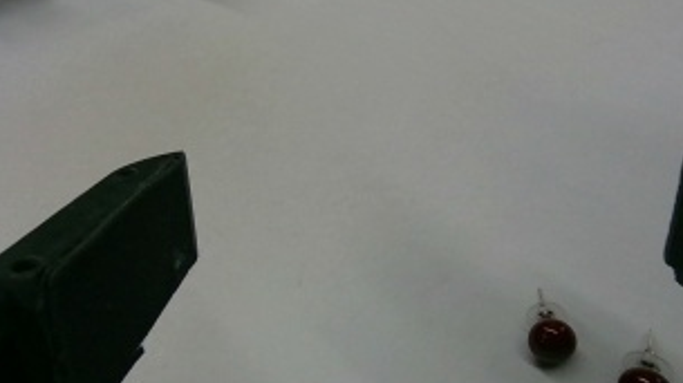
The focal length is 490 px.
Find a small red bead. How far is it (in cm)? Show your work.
Position in the image: (551, 339)
Edge pixels: (536, 356), (566, 326)
Size in the image = sqrt((566 - 536)^2 + (356 - 326)^2) = 42 px
Physical size: about 1.1 cm
Depth = focal length * physical size / size in the image = 490 * 1.1 / 42 = 12.8 cm
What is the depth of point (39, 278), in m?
0.05
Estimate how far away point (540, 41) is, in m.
0.21
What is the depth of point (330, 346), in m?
0.14
